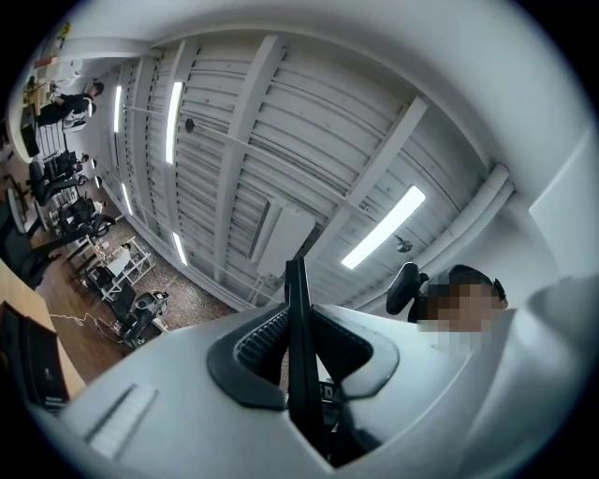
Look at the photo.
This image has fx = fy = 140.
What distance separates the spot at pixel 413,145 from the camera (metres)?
1.212 metres
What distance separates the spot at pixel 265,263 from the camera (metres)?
2.557 metres
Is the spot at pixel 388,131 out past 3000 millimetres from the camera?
no
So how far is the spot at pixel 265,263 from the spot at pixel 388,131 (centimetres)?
272.6 centimetres
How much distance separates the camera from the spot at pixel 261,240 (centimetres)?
230.3 centimetres
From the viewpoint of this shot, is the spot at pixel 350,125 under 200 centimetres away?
yes
